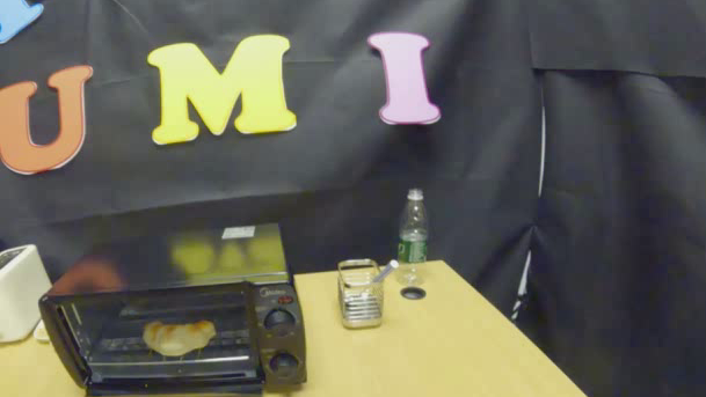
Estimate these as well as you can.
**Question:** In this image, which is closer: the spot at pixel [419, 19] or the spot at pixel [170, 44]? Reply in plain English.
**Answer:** Closer: the spot at pixel [170, 44]

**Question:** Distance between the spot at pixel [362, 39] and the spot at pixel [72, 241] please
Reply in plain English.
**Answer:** They're about 38.4 inches apart.

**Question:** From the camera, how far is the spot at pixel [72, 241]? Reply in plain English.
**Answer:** 29.0 inches.

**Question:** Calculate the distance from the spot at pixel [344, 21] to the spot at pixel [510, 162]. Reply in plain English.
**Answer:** Around 26.5 inches.

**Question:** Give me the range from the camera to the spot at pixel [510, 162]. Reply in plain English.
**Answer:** Depth: 43.1 inches.

